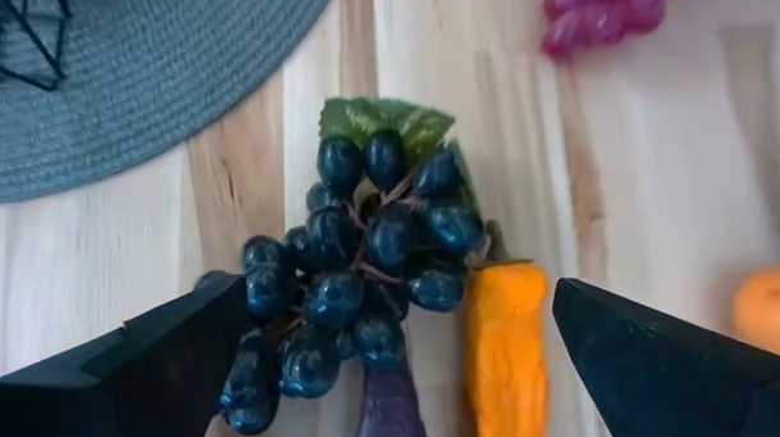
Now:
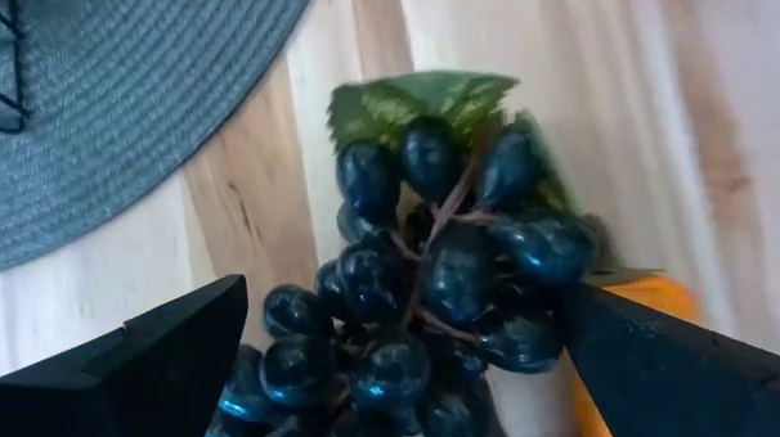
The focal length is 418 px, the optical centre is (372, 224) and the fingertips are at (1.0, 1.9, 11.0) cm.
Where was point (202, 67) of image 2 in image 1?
[215, 67]
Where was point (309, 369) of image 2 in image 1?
[276, 287]
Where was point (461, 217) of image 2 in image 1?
[400, 201]
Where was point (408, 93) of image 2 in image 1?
[379, 112]
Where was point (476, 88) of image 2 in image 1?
[427, 119]
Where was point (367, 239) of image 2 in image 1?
[330, 206]
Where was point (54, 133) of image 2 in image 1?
[82, 96]
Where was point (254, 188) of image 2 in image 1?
[241, 167]
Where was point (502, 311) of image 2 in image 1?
[421, 266]
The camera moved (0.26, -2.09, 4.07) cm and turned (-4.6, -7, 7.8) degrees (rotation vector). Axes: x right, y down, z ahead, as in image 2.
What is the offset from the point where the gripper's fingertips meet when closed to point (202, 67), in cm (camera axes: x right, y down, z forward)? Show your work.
In image 1: (215, 67)
Lens distortion: small
Without the rotation = (215, 67) rotated by (4.6, 7, -7.8) degrees = (245, 54)
Parallax in x = 245 - 202 = 43 px
Pixels from centre = 245 - 372 = -127 px
Depth = (focal length * move right - pixels from centre * move ahead) / parallax = (418 * 0.26 - (-127) * 4.07) / 43 = (108.68 - (-516.89)) / 43 = 625.57 / 43 = 14.5 cm
Right of the camera = (x - centre x) * depth / focal length = (202 - 372) * 14.5 / 418 = -5.9 cm
Down from the camera = (y - centre y) * depth / focal length = (67 - 224) * 14.5 / 418 = -5.4 cm
From the fingertips = (right, down, depth) - fingertips = (-5.9, -5.4, 14.5) - (1.0, 1.9, 11.0) = (-6.9, -7.3, 3.5) cm
If I closed now, would that point be between the fingertips? no
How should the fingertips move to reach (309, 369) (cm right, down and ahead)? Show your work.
In image 1: (276, 287)
Lens distortion: small
Without the rotation = (276, 287) rotated by (4.6, 7, -7.8) degrees = (336, 261)
Parallax in y = 261 - 369 = -108 px
Pixels from centre = 261 - 224 = 37 px
Depth = (focal length * move down - pixels from centre * move ahead) / parallax = (418 * (-2.09) - 37 * 4.07) / (-108) = (-873.62 - 150.59) / (-108) = -1024.21 / (-108) = 9.5 cm
Right of the camera = (x - centre x) * depth / focal length = (309 - 372) * 9.5 / 418 = -1.4 cm
Down from the camera = (y - centre y) * depth / focal length = (369 - 224) * 9.5 / 418 = 3.3 cm
From the fingertips = (right, down, depth) - fingertips = (-1.4, 3.3, 9.5) - (1.0, 1.9, 11.0) = (-2.4, 1.4, -1.5) cm
If I closed now, would that point be between the fingertips? maybe
